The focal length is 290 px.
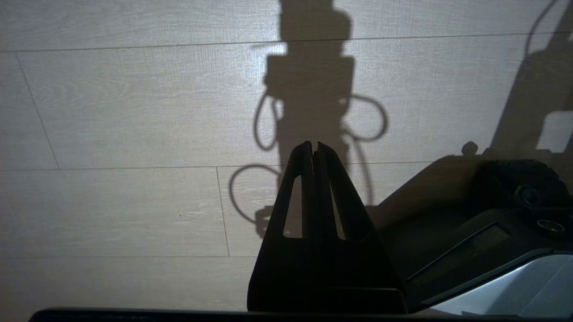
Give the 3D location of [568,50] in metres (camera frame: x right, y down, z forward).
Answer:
(0.411, -0.168, 0.419)

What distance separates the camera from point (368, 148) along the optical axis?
0.485 meters

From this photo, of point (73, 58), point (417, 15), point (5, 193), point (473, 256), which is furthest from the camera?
point (5, 193)

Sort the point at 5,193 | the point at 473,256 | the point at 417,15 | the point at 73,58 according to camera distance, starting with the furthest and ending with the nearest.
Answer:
the point at 5,193 > the point at 73,58 > the point at 417,15 > the point at 473,256

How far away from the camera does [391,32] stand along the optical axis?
1.362 feet

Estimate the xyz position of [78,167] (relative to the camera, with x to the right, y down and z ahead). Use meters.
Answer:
(-0.376, 0.004, 0.515)

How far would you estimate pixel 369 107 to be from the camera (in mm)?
459

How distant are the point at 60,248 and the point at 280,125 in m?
0.531

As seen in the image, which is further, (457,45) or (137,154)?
(137,154)

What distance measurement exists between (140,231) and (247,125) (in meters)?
0.311

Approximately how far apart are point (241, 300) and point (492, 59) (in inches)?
25.17

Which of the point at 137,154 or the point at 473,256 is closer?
the point at 473,256

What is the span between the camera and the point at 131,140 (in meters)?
0.489

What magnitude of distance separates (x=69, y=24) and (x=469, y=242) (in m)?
0.611

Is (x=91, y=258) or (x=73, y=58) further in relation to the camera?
(x=91, y=258)

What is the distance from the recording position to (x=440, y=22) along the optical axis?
408 millimetres

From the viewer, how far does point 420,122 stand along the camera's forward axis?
46.6 cm

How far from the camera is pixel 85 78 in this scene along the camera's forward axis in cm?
45.0

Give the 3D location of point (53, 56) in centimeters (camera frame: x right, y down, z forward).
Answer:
(-35.9, -16.8, 43.9)

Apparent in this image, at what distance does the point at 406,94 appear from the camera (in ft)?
1.474

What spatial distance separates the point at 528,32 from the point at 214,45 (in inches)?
17.95

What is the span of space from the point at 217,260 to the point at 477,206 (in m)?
0.481

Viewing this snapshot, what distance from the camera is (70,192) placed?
1.760ft
